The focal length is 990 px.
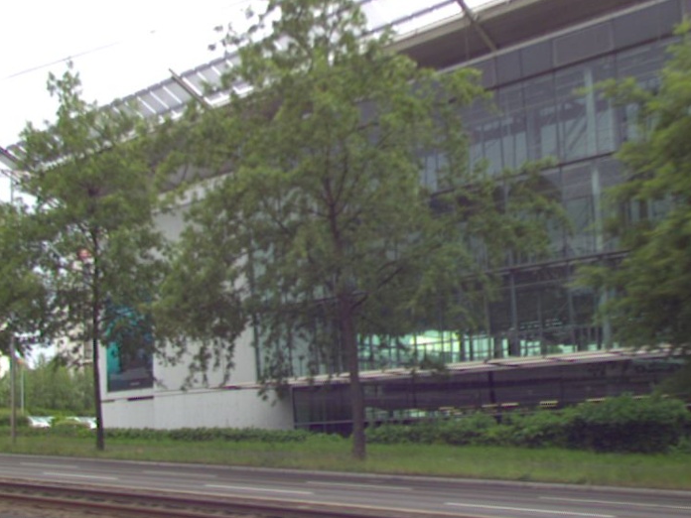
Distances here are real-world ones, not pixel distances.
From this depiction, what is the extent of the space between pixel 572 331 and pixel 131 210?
683 inches

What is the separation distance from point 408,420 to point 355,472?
681 inches

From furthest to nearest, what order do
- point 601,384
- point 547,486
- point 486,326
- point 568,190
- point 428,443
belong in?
point 601,384 > point 568,190 > point 428,443 > point 486,326 > point 547,486

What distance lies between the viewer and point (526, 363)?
122 feet

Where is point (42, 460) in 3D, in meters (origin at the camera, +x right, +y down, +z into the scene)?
(-11.19, 7.16, 35.38)

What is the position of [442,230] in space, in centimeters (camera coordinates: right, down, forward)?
(250, -69, 2626)

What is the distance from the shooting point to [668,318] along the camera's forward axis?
2138 centimetres

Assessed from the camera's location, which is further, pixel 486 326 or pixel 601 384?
pixel 601 384

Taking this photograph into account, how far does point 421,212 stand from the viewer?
2558 cm

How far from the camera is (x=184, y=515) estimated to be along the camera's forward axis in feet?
46.6

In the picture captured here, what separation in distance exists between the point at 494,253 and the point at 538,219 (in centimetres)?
143

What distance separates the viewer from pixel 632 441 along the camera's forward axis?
1149 inches

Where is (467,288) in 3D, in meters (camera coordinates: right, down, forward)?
(3.49, 0.84, 28.84)

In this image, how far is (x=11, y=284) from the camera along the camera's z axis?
32.2 metres

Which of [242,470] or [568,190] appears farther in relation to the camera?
[568,190]

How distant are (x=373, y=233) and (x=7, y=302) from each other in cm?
1286

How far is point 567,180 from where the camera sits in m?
41.5

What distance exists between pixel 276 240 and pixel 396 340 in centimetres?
522

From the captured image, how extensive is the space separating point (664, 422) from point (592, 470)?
17.2 feet

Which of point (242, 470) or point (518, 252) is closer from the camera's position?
point (518, 252)

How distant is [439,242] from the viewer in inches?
1071

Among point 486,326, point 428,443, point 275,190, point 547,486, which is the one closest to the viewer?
point 547,486

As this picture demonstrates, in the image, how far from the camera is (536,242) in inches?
1156
